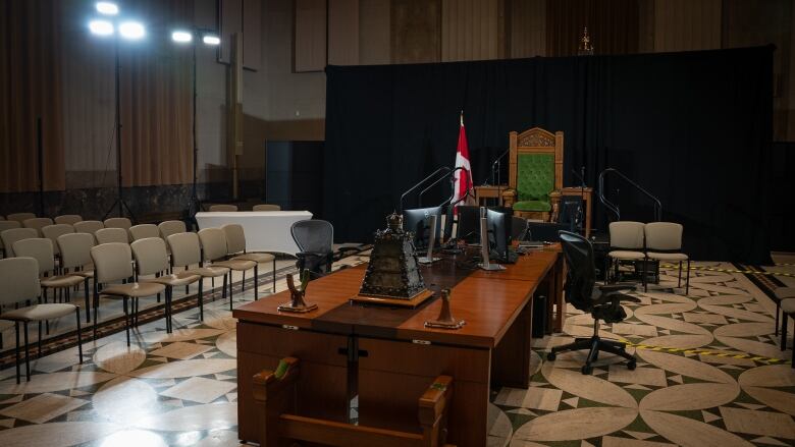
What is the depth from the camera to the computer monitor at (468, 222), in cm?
647.7
